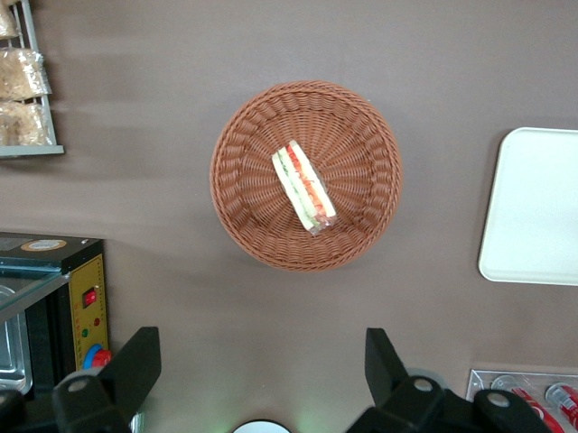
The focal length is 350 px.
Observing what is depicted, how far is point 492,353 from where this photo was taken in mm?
663

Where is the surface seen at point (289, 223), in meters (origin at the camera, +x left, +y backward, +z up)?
(0.003, -0.597, -0.003)

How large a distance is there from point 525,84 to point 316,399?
67.0 cm

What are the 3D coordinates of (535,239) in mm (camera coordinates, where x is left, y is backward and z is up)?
(-426, -608, -32)

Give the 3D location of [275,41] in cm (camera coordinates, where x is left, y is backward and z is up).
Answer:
(2.6, -54.5, 28.2)

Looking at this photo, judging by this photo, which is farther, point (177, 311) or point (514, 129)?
point (177, 311)

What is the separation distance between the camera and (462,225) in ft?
1.992

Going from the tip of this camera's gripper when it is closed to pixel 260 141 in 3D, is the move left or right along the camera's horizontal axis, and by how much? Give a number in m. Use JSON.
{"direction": "left", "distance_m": 0.038}

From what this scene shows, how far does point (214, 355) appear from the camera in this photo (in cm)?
67.2

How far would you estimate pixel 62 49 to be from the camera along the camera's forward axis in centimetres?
55.1

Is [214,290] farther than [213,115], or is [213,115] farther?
[214,290]

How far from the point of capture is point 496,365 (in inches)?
26.35

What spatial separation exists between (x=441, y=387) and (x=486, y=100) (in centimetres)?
58.4

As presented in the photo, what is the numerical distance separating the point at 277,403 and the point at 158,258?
14.58 inches

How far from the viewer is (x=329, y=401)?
2.269 feet

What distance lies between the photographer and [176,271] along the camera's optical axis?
2.078 ft

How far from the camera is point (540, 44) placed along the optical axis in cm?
54.1

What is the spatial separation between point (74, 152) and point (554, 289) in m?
0.879

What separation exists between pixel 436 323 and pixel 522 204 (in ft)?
0.848

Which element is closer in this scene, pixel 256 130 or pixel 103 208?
pixel 256 130

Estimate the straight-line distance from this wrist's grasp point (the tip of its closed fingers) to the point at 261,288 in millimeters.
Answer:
483

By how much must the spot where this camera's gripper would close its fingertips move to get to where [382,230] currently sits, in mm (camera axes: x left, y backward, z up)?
(-155, -387, 38)

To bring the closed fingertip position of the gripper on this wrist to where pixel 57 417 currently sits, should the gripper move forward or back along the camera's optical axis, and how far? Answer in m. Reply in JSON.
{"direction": "back", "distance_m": 0.072}

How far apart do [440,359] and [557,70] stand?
1.749ft

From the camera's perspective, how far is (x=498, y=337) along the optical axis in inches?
25.82

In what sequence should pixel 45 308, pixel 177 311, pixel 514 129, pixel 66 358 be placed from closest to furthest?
pixel 45 308
pixel 66 358
pixel 514 129
pixel 177 311

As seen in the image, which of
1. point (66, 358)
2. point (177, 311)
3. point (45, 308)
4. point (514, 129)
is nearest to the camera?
point (45, 308)
